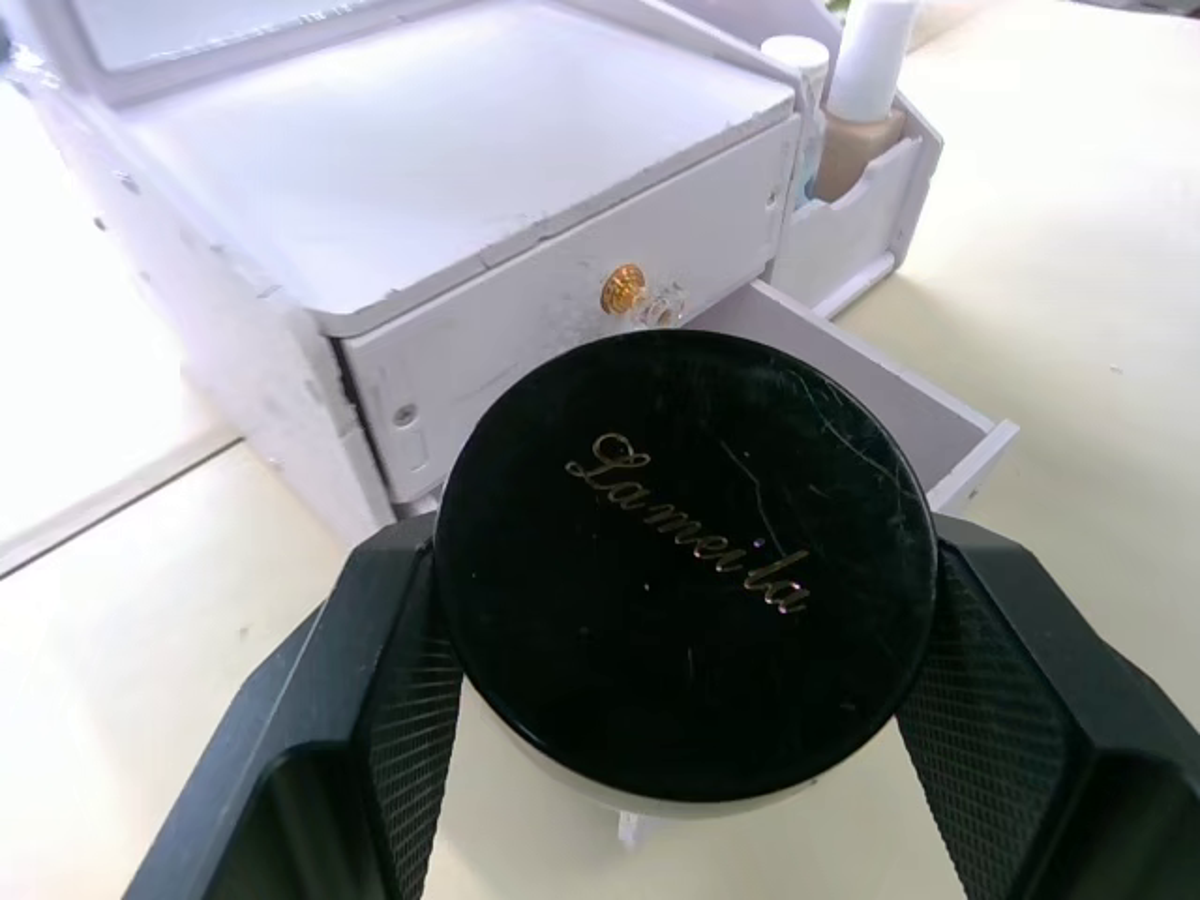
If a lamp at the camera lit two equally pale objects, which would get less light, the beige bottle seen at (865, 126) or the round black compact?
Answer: The beige bottle.
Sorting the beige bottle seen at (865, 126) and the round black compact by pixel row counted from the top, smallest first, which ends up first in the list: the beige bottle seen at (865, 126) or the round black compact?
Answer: The beige bottle.
